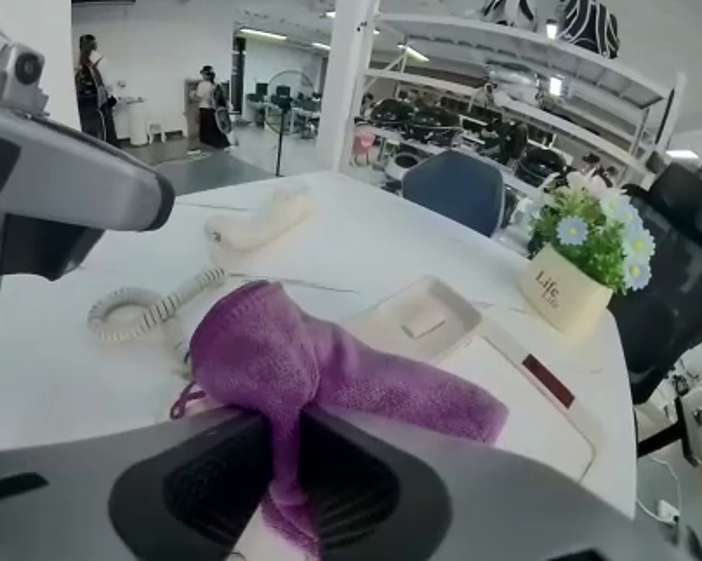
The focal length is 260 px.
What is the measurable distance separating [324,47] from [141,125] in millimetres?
3812

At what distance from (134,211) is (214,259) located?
0.559 feet

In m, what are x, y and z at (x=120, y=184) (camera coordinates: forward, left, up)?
(0.065, 0.078, 0.034)

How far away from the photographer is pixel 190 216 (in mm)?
335

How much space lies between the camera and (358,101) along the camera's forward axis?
1.923m

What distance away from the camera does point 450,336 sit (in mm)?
166

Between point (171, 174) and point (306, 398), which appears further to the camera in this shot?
point (171, 174)

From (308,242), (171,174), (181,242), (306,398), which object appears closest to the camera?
(306,398)

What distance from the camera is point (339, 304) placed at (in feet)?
0.858

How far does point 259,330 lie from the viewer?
0.104m

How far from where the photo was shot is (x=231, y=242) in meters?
0.250

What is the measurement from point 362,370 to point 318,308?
13.6 cm

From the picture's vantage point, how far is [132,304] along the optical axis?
0.597 ft

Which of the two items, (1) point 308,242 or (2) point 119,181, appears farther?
(1) point 308,242

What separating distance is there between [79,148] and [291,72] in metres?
5.836

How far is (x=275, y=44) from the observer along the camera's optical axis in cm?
378.2

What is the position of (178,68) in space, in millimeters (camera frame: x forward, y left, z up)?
(2971, 2669, 3588)

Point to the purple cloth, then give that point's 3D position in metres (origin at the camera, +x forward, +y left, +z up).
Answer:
(277,355), at (0.102, 0.029, -0.031)
